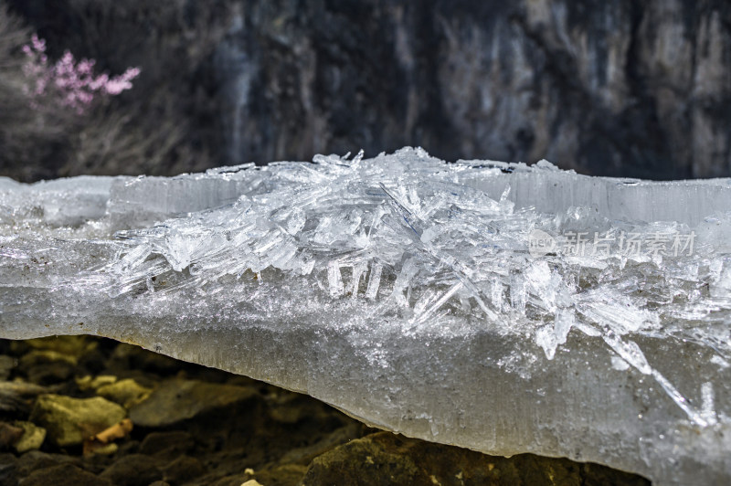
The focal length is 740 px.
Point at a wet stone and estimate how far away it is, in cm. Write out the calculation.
Pixel: (186, 401)
Endpoints: (130, 412), (256, 392)
Span in pixels = sqrt((256 - 130)**2 + (412 - 392)**2) = 128 px
Physical span ~ 18.1 cm
Distance from the camera = focal length * physical span / span in pixels = 740 * 18.1 / 128 = 104.6 cm
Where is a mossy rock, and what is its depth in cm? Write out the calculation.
Pixel: (74, 417)
Endpoints: (30, 418), (126, 415)
Span in pixels = sqrt((126 - 30)**2 + (418 - 415)**2) = 96 px
Physical span ~ 12.9 cm
Distance from the camera = focal length * physical span / span in pixels = 740 * 12.9 / 96 = 99.4 cm
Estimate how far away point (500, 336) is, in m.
0.653
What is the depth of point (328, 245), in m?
0.722
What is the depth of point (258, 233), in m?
0.740
